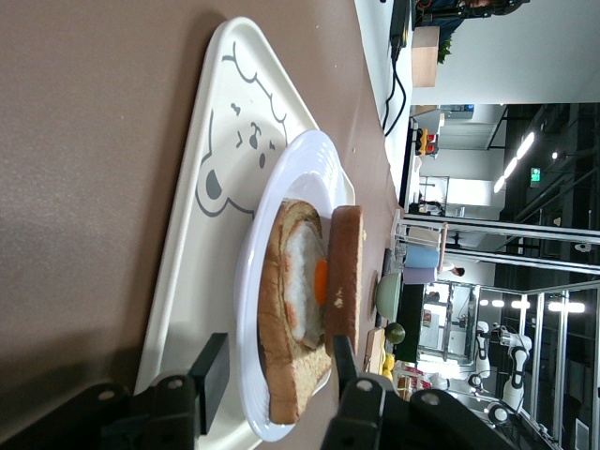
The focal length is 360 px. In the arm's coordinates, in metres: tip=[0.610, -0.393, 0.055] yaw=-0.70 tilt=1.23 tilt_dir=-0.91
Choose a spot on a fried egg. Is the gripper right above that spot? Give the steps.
Fried egg: pixel (304, 281)
Going straight down, the gripper lands at: (172, 342)
Offset right in the picture ≈ 0.083 m
Offset up in the picture ≈ 0.003 m
Picture right, in the arm's axes = (cos(yaw), sin(yaw)) = (cos(-0.70), sin(-0.70)) = (0.765, -0.644)
Picture up, in the arm's axes = (-sin(yaw), cos(yaw)) = (0.644, 0.765)
Move = offset right * picture right + offset up * picture up = 0.083 * (0.765, -0.644) + 0.003 * (0.644, 0.765) = (0.065, -0.051) m
Target = tip + move = (0.610, -0.393) + (0.065, -0.051) = (0.675, -0.444) m
Length of the move = sqrt(0.065^2 + (-0.051)^2) = 0.083 m
Lined up (within 0.02 m)? 0.083 >= 0.02, so no
